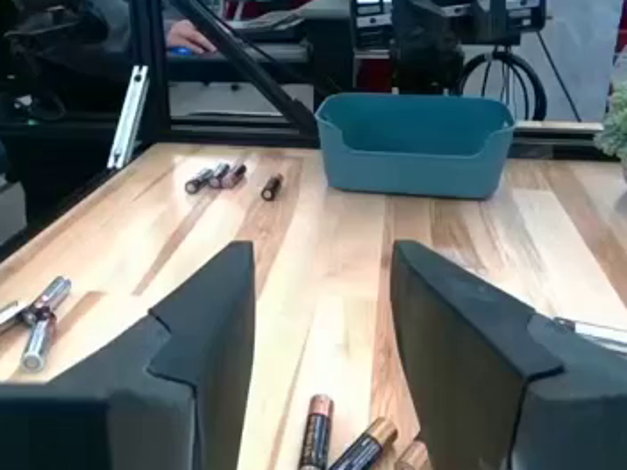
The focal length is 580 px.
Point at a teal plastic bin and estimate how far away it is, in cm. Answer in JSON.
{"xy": [444, 136], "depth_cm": 67.3}
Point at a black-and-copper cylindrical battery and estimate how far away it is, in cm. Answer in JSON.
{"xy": [317, 429], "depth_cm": 29.9}
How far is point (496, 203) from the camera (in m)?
0.59
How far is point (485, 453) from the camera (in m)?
0.07
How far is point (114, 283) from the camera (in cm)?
46.4
